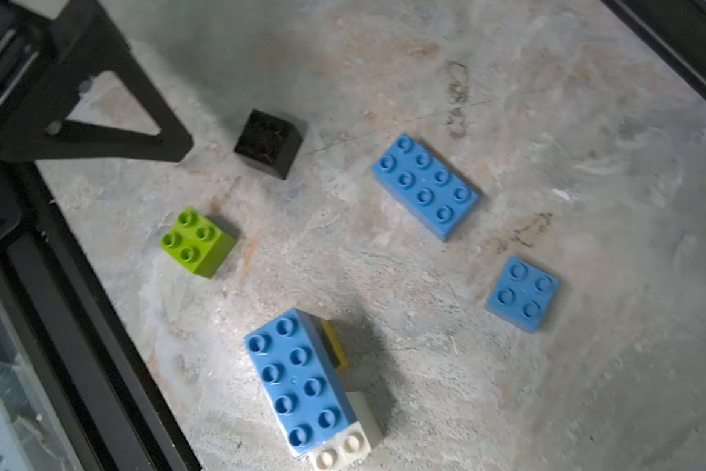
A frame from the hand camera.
> How far from the camera would you say the lime green brick @ (196, 243) is? Give it in inches. Roughly is fine. Answer in JSON.
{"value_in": 10}
> Could you tell me whether the long blue studded brick @ (418, 180) would fit into a gap 0.6 inches wide? Answer in JSON.
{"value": false}
> So how far away from us is the long blue studded brick @ (418, 180) in this picture? Give it in inches. Roughly is fine. Answer in JSON.
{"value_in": 10}
> Estimate the real-world distance between the lime green brick @ (196, 243) and the long blue studded brick @ (418, 180). Give it in inches. Roughly is fine. Answer in JSON.
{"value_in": 6}
